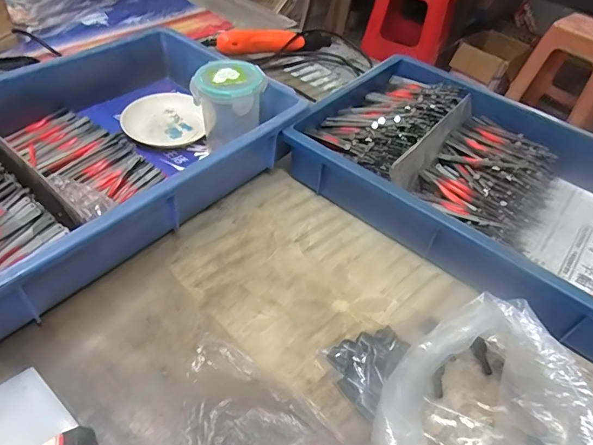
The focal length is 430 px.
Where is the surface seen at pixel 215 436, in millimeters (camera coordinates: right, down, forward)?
(-61, 160, 326)

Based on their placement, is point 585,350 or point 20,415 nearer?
point 20,415

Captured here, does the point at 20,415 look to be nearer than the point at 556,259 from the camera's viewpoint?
Yes

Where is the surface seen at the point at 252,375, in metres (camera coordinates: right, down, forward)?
(-0.035, 0.121, 0.343)

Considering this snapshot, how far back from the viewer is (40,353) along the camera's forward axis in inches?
14.08

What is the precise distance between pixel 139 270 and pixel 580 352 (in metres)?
0.438

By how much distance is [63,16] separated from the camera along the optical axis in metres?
0.821

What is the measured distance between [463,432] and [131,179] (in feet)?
1.319

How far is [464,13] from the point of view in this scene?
2092 millimetres

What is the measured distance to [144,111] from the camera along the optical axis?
23.24 inches

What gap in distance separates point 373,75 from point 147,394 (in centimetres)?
48.9

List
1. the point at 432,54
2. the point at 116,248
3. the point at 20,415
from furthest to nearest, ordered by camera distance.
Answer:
the point at 432,54, the point at 116,248, the point at 20,415

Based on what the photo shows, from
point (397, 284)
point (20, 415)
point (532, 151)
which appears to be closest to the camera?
point (20, 415)

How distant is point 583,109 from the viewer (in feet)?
5.379

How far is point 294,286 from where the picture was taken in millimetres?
439

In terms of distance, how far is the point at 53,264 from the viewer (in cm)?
34.3

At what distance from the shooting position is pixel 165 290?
0.418 meters

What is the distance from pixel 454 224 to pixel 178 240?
0.287 metres

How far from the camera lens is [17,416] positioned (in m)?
0.323

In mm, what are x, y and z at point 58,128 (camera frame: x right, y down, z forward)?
(-290, -115, 529)

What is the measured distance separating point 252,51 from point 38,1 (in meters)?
0.445

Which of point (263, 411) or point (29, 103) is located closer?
point (263, 411)

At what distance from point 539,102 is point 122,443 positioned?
2352mm
